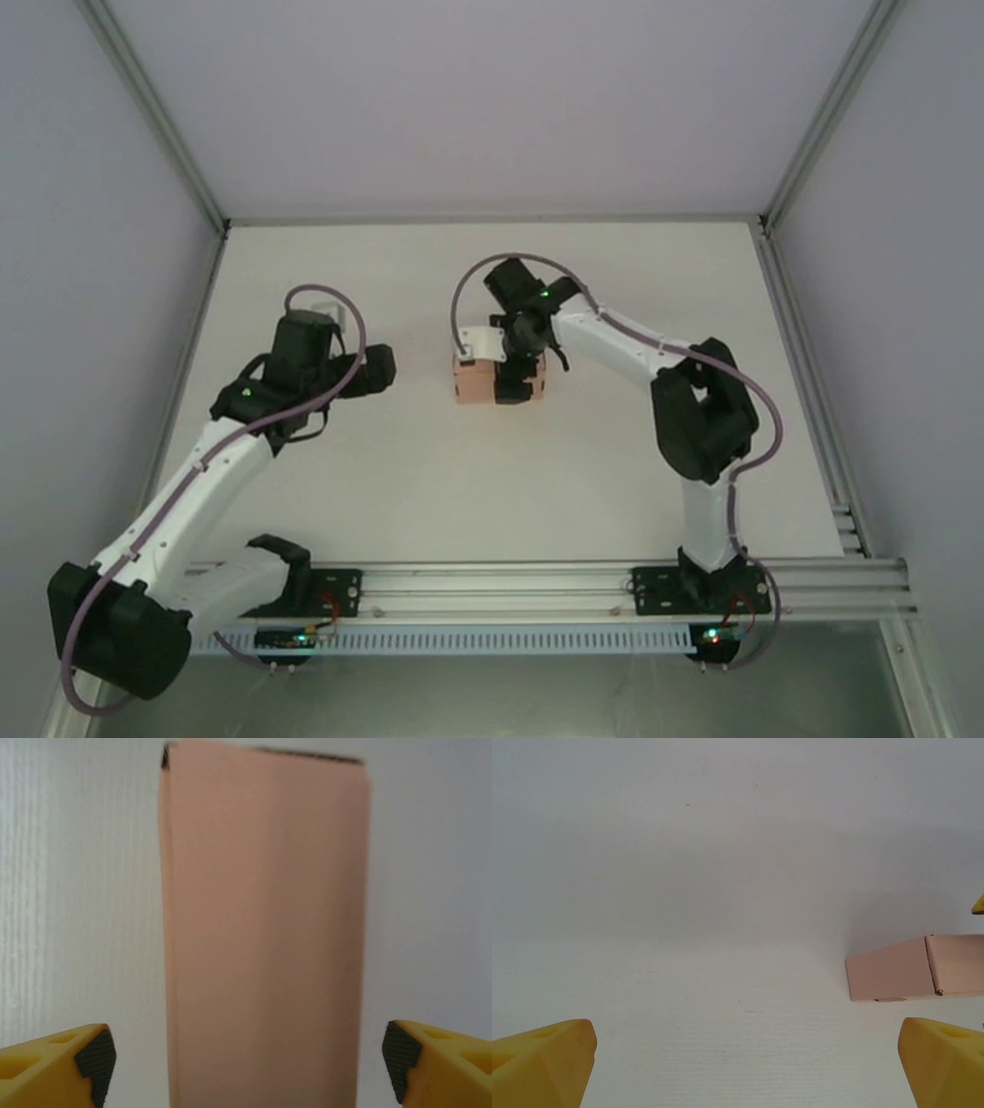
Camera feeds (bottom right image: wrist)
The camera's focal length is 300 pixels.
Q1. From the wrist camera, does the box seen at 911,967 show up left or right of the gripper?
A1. Right.

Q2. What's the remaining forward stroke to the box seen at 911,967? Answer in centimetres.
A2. 10.6 centimetres.

